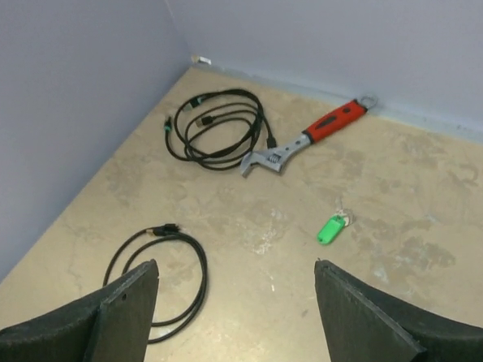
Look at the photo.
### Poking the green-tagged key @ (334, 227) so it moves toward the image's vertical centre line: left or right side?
right

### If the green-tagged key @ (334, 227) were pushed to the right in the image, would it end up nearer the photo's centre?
no

